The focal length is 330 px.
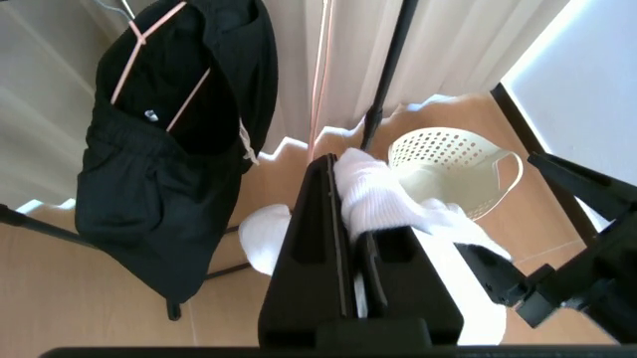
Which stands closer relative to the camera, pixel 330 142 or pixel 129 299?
pixel 129 299

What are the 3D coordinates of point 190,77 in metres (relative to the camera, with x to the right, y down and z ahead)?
(-0.182, -0.151, 0.479)

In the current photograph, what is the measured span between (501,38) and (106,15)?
135.5cm

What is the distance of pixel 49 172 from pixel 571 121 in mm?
2032

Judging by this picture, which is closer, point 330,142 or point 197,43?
point 197,43

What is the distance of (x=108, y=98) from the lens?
0.36 meters

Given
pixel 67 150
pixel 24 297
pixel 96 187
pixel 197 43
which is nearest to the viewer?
pixel 96 187

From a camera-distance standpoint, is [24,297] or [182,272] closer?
[182,272]

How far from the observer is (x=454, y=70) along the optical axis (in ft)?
4.71

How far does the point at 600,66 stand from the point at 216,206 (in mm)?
1396

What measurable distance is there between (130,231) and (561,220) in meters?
1.70

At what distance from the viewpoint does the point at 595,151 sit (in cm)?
126.3

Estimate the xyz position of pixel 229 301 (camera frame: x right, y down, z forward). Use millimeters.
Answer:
(-338, 487, 1293)

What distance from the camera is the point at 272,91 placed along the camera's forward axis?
65.5 cm

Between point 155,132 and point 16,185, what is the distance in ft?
3.96

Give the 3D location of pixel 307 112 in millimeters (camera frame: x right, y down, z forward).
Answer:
(-31, -276, 1349)

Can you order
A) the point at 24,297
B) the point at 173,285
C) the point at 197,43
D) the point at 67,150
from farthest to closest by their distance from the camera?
the point at 24,297 → the point at 67,150 → the point at 173,285 → the point at 197,43

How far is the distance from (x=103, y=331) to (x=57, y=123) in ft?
2.63

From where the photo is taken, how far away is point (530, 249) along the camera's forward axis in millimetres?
1394

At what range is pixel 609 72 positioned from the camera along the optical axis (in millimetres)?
1132

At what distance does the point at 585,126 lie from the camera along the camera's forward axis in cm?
127.0

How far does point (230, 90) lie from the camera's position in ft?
1.65

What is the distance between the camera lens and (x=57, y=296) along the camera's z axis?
1285 millimetres
